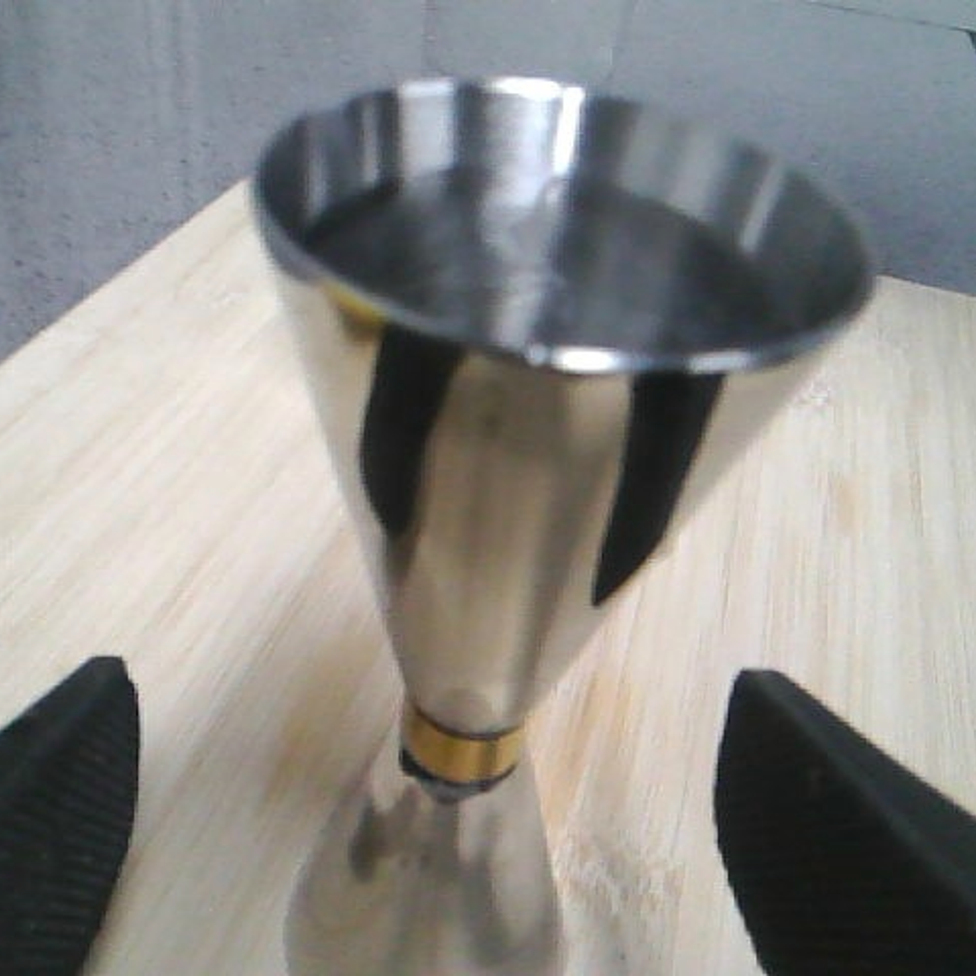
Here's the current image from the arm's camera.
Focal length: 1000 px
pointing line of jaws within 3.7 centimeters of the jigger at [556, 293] no
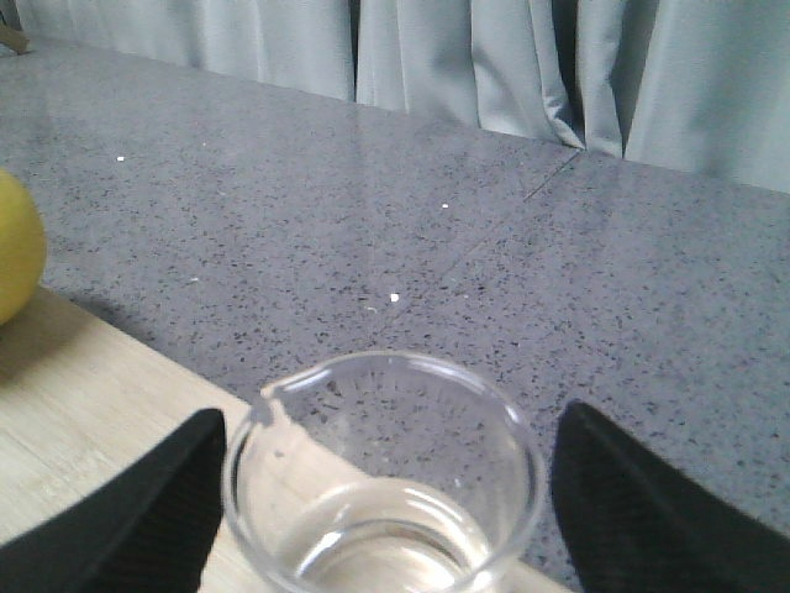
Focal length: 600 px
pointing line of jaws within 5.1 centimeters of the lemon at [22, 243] no
